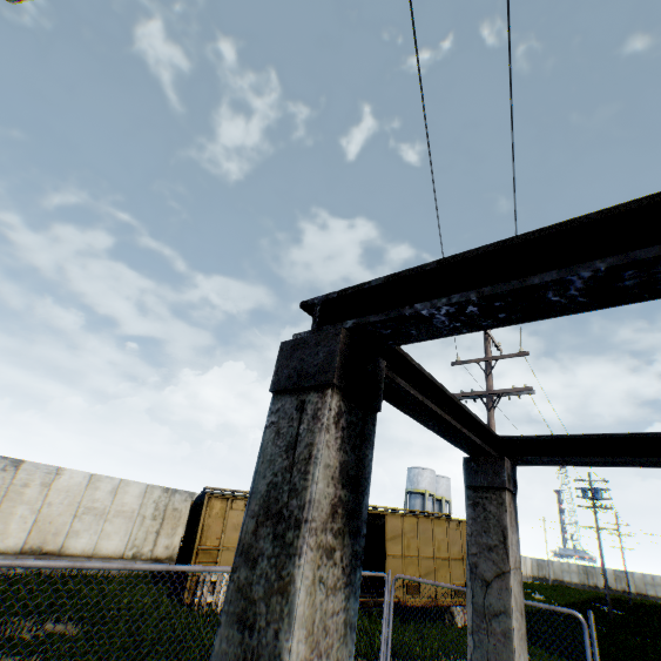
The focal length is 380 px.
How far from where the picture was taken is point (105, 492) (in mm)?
15938

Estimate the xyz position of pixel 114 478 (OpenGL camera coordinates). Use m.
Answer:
(-9.13, -6.30, -16.31)

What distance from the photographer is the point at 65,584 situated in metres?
12.3

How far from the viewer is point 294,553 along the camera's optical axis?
111cm

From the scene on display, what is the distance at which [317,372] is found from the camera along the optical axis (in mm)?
1390

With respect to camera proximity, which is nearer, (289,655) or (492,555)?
(289,655)

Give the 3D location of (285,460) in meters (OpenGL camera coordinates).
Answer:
(-0.15, -0.45, -1.30)

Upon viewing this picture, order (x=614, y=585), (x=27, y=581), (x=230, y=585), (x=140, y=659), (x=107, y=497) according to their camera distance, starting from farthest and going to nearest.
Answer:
(x=614, y=585), (x=107, y=497), (x=27, y=581), (x=140, y=659), (x=230, y=585)

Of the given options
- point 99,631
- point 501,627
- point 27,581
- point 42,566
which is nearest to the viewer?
point 501,627

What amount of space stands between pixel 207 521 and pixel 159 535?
5.89 m

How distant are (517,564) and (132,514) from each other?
18218 millimetres

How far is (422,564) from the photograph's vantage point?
1599 centimetres

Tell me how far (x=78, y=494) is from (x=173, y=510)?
423 cm

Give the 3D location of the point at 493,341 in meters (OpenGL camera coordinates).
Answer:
(5.34, -0.35, -11.98)

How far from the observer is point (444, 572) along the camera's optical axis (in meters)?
16.3

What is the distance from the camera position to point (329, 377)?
1.34 metres

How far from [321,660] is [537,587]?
5868 cm

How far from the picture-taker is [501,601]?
95.5 inches

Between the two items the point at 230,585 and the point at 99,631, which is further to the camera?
the point at 99,631

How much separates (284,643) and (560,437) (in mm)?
2563

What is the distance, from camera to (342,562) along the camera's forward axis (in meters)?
1.20

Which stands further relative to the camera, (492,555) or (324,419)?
(492,555)

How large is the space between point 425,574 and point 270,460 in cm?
1820
